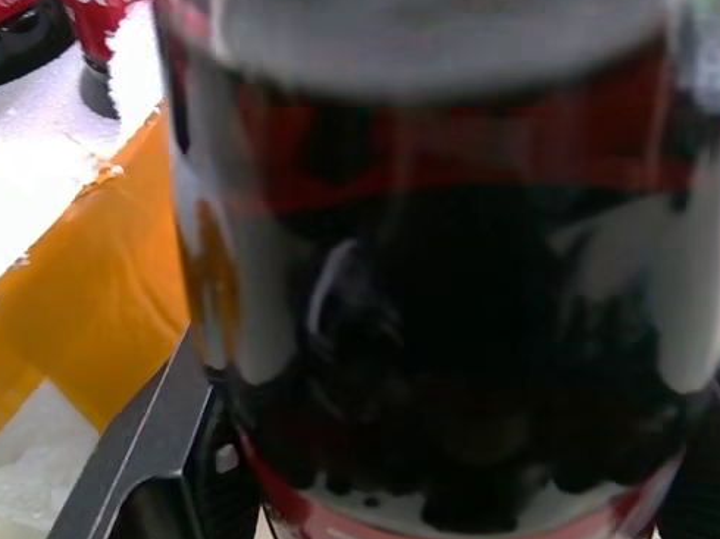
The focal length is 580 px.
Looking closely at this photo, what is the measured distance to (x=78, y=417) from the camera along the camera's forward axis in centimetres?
8.1

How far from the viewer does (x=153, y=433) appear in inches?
2.32

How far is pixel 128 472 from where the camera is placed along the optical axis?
0.056 meters

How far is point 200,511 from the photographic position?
0.058m

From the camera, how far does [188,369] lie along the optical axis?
2.58 inches

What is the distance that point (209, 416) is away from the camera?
6.1 cm

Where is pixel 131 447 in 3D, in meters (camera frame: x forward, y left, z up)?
(0.058, 0.023, -0.018)

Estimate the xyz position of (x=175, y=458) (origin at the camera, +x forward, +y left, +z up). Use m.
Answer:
(0.056, 0.018, -0.019)

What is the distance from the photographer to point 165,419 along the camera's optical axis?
0.060 metres

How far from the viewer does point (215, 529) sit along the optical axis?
60mm

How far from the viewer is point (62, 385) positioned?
0.081m
